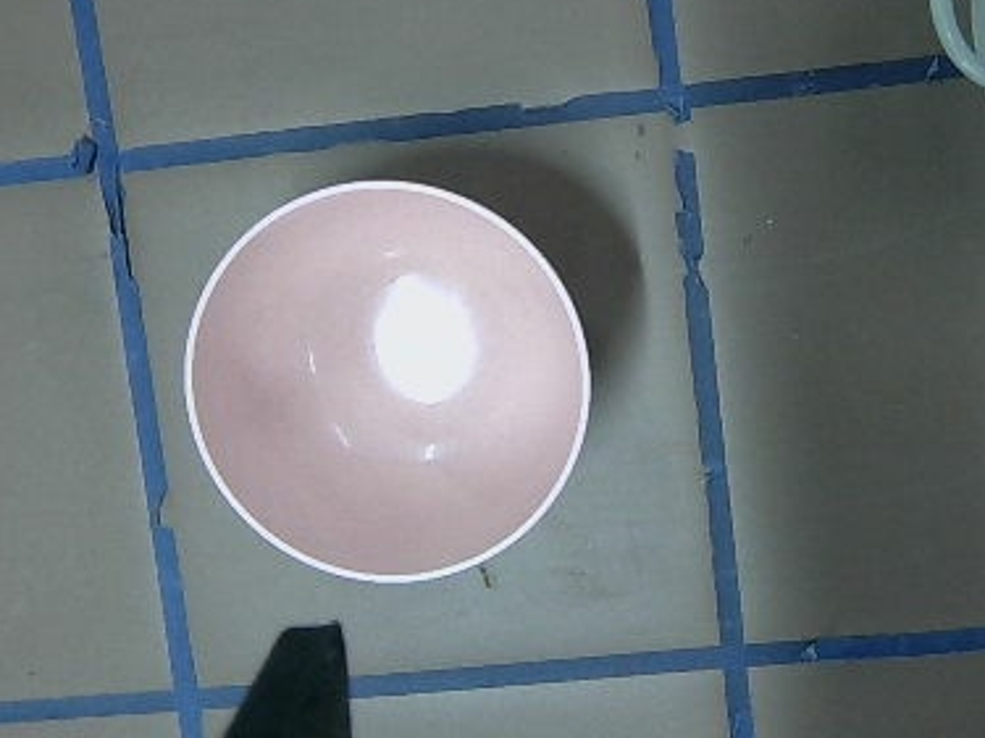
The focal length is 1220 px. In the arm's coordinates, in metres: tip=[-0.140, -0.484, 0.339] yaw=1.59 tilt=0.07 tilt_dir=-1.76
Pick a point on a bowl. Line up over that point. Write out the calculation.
Bowl: at (390, 376)
Going straight down, the gripper lands at: (700, 279)
Gap right in the image ≈ -0.130 m
Gap up in the image ≈ -0.040 m
Image right, in the arm's axes = (cos(yaw), sin(yaw)) = (cos(1.59), sin(1.59)) = (-0.019, 1.000)
Image up, in the arm's axes = (-sin(yaw), cos(yaw)) = (-1.000, -0.019)
Move = gap right * image right + gap up * image up = -0.130 * (-0.019, 1.000) + (-0.040) * (-1.000, -0.019) = (0.042, -0.129) m
New position = tip + move = (-0.140, -0.484) + (0.042, -0.129) = (-0.098, -0.613) m
Length of the move = sqrt(0.042^2 + (-0.129)^2) = 0.136 m
Lined up before the move (within 0.02 m)? 0.136 >= 0.02, so no
